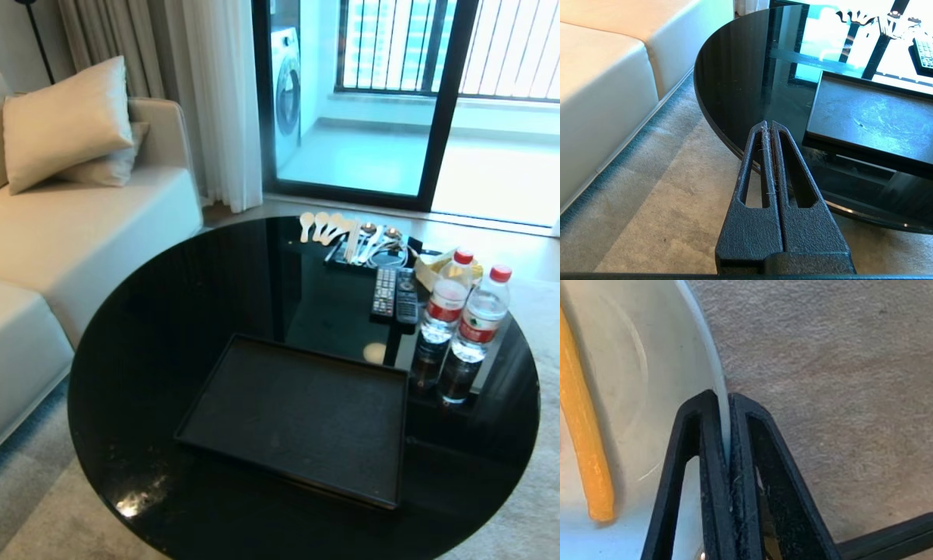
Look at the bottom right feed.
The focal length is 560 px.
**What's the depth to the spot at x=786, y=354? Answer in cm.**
Its depth is about 76.2 cm.

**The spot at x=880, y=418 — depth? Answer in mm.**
Around 790 mm.

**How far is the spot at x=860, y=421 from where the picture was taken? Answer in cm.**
79.1 cm or so.

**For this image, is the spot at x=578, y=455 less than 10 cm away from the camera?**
no

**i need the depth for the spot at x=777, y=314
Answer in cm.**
The depth is 74.6 cm.

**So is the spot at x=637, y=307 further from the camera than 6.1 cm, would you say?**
yes

